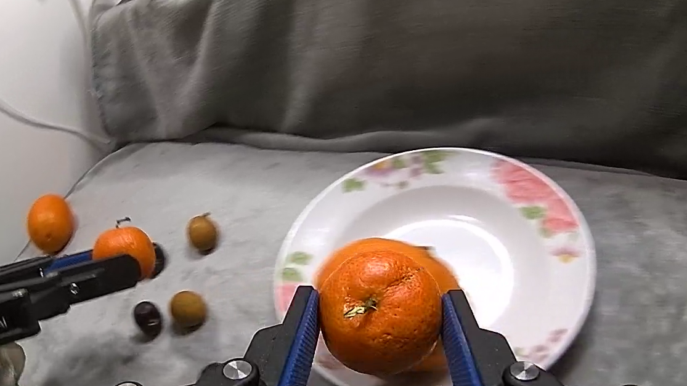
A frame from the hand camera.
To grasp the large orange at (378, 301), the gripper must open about 1.5 inches.
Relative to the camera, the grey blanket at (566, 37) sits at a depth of 8.7 inches.
